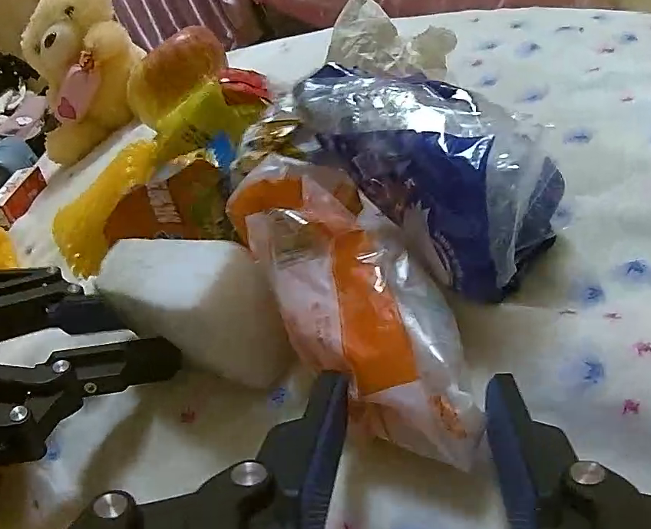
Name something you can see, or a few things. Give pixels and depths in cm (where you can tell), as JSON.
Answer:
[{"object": "teddy bear", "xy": [80, 59], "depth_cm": 42.9}, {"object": "blue bag", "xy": [457, 197], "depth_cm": 11.5}, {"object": "orange-and-clear plastic bag", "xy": [361, 312]}]

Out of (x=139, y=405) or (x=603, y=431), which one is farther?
(x=139, y=405)

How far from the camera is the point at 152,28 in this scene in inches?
82.68

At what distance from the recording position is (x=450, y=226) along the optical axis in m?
0.119

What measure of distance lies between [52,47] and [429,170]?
19.74 inches

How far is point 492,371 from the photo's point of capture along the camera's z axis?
0.393 feet

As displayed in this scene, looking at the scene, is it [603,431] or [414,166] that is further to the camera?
[414,166]

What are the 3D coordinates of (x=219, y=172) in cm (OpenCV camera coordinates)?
(-4.6, -3.8, 19.6)

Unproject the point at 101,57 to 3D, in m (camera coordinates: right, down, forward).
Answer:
(-0.249, -0.216, 0.434)

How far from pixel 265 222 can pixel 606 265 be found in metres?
0.103

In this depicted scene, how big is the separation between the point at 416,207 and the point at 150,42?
2.490 m

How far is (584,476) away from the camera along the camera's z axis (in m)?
0.066

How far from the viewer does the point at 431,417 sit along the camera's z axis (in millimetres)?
100

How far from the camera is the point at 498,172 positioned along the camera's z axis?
111 mm

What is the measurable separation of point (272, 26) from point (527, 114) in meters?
1.821

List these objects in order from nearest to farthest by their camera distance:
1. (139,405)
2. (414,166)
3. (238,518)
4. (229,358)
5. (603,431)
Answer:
(238,518) → (603,431) → (414,166) → (229,358) → (139,405)

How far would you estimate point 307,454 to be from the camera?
3.32 inches

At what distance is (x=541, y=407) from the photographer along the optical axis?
107 mm
